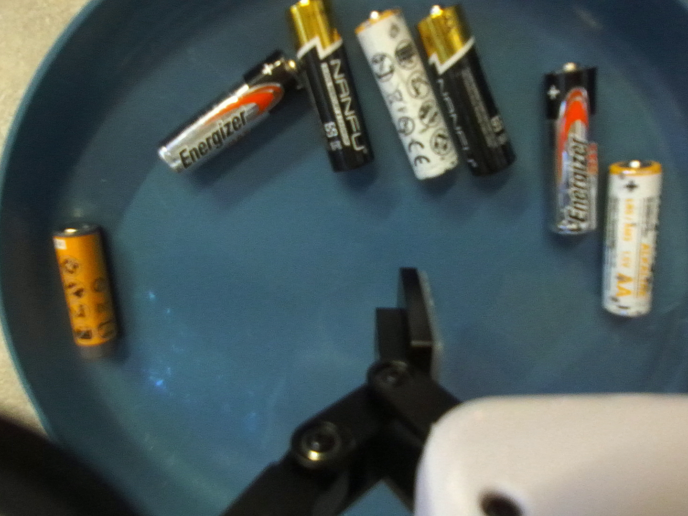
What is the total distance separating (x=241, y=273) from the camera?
0.604 feet

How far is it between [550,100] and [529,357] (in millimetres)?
93

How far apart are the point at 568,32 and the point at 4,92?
181 mm

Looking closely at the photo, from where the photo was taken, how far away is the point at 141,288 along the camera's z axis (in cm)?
18.8

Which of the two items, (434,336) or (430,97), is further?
(430,97)

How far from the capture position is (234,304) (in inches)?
7.43

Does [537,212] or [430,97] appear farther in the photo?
[537,212]

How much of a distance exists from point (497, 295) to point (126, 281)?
13.6 cm

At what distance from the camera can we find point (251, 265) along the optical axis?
0.599 ft

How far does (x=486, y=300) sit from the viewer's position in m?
0.182

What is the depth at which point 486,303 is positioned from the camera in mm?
183

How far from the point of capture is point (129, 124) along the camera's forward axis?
0.165 meters

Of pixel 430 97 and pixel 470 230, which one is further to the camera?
pixel 470 230

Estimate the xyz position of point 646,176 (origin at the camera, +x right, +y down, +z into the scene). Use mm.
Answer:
(90, -24, 151)

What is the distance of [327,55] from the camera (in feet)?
0.469

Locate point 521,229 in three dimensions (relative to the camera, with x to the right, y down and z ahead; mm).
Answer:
(60, -10, 172)

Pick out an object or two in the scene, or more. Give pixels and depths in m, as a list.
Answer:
- silver-and-black twin [220, 119]: 0.152 m
- black-and-gold twin [329, 92]: 0.147 m
- silver-and-black battery [574, 162]: 0.151 m
- black-and-gold battery [468, 96]: 0.146 m
- white printed battery [406, 96]: 0.145 m
- short orange battery [87, 286]: 0.175 m

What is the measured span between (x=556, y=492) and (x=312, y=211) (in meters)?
0.125
